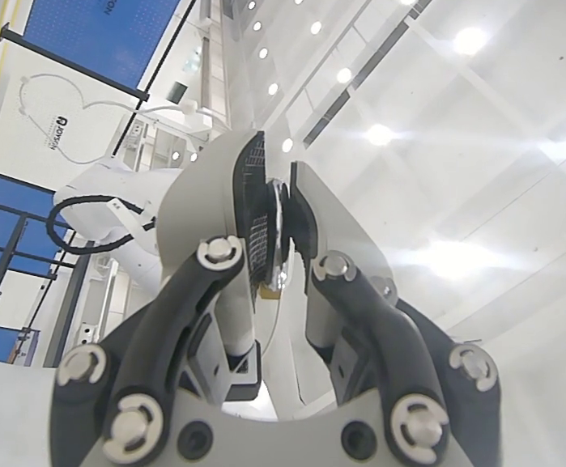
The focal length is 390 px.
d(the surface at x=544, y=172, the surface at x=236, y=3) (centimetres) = 1239.8
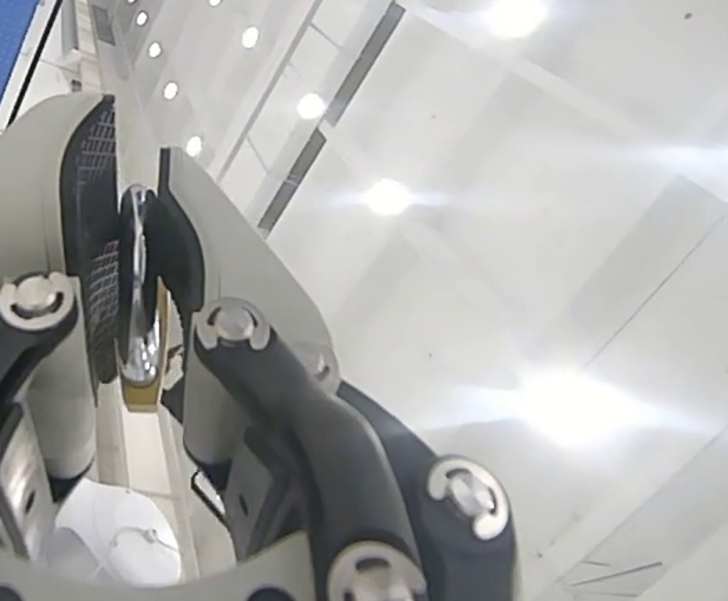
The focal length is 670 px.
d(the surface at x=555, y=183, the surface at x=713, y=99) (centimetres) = 155.6
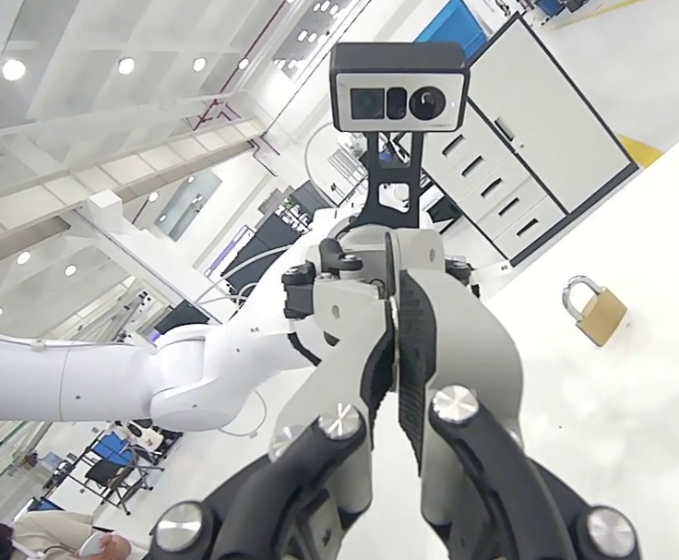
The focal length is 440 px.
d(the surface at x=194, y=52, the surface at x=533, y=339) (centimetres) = 640.2
